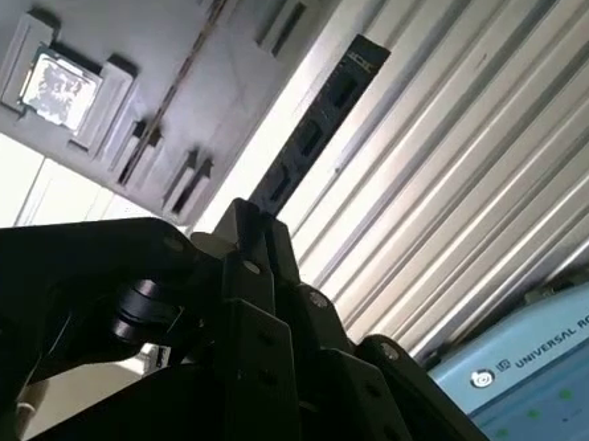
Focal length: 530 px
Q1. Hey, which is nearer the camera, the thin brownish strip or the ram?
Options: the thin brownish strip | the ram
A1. the ram

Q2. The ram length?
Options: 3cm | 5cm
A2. 5cm

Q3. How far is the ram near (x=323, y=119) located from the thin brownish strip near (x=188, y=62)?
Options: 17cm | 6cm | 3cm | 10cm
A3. 17cm

